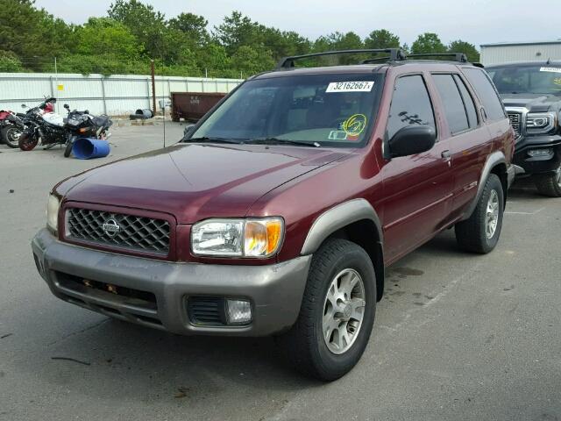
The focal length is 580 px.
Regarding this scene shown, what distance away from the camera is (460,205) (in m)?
4.89

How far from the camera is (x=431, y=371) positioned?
3.33 m

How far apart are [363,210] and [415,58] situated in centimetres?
325

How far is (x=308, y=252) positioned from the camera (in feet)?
9.52

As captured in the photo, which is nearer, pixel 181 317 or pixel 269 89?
pixel 181 317

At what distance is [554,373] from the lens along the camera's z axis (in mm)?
3295

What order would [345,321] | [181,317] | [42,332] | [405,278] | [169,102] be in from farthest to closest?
[169,102] → [405,278] → [42,332] → [345,321] → [181,317]

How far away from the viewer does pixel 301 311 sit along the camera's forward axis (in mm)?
2938

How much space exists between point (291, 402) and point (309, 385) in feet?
0.66

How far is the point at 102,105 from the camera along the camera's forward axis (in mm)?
29734

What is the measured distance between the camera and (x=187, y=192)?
9.60 feet

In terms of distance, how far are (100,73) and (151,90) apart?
3062mm

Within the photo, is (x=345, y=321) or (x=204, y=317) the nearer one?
(x=204, y=317)

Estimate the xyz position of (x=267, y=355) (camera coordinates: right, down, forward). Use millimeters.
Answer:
(-79, 899, 3576)

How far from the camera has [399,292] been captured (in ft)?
15.2

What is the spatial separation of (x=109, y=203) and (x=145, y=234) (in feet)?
0.95

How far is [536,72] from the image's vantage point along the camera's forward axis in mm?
9617

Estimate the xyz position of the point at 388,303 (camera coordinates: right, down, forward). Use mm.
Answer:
(823, 710, 4387)

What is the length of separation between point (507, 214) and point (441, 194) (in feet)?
11.5

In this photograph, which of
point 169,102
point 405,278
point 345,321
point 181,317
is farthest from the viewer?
point 169,102

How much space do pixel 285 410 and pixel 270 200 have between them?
108cm

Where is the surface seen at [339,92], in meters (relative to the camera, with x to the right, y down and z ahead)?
(0.41, -0.83, 4.04)
